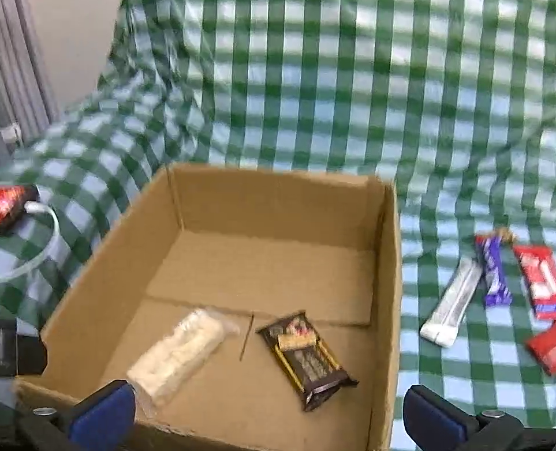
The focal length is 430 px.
The Euclidean distance from the surface at <62, 134> to the surface at <99, 436> measures 23 in.
Between the surface at <350, 113> and the surface at <99, 436>, the one closer to the camera is the surface at <99, 436>.
Seen from the camera, the surface at <62, 134> lies at a depth of 23 in.
Measured point to point, the surface at <340, 45> and the surface at <274, 111> are 6 in apart.
From the viewpoint of this photo, the surface at <537, 450> is 3 in away.
Between the surface at <274, 111> and the surface at <500, 406>, the one closer to the camera is the surface at <500, 406>.
The surface at <340, 45> lies at roughly 27 in from the camera.
A string stretched from the surface at <350, 113> to the surface at <537, 450> would measure 27 in.
